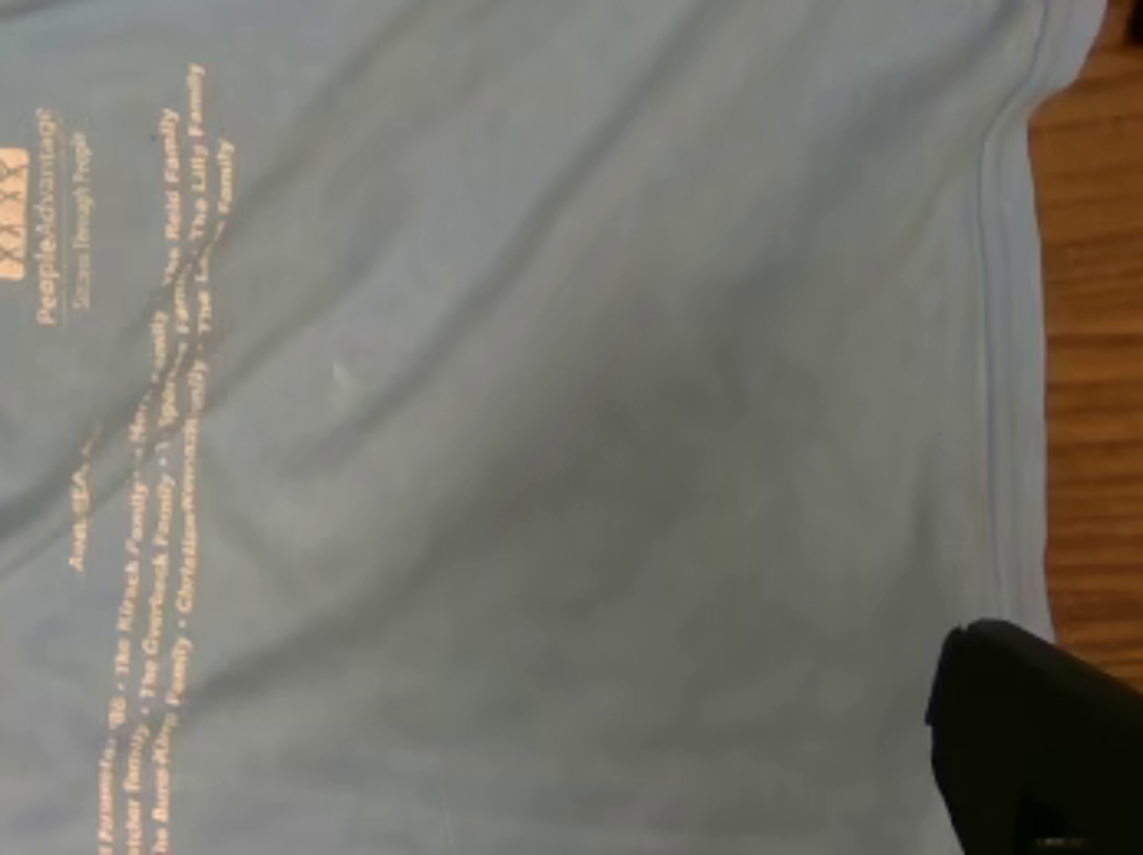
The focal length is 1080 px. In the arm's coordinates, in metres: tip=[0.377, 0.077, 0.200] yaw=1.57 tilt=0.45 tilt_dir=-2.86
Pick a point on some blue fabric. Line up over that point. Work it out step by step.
Blue fabric: pixel (331, 236)
Where the gripper would land: (531, 408)
Offset right in the picture: about -0.058 m
Offset up in the picture: about 0.048 m
Picture right, in the arm's axes = (cos(yaw), sin(yaw)) = (cos(1.57), sin(1.57)) = (0.001, 1.000)
Picture up, in the arm's axes = (-sin(yaw), cos(yaw)) = (-1.000, 0.001)
Move = offset right * picture right + offset up * picture up = -0.058 * (0.001, 1.000) + 0.048 * (-1.000, 0.001) = (-0.048, -0.058) m
Target = tip + move = (0.377, 0.077) + (-0.048, -0.058) = (0.329, 0.019) m
Length of the move = sqrt((-0.048)^2 + (-0.058)^2) = 0.075 m
Lined up to begin with (within 0.02 m)? 0.075 >= 0.02, so no
